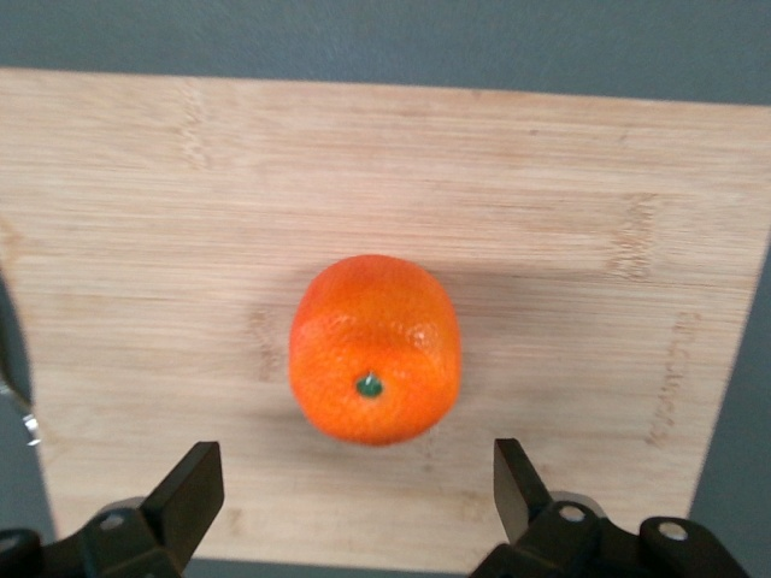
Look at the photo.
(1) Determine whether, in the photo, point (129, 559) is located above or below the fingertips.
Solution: Point (129, 559) appears below the fingertips in the photo.
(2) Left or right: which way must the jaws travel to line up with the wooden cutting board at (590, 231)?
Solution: Easy: right.
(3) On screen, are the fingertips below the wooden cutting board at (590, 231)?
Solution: Yes.
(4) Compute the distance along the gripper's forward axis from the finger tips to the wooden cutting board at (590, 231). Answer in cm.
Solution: Roughly 3.6 cm.
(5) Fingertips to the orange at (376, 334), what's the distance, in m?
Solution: 0.051 m from the fingertips.
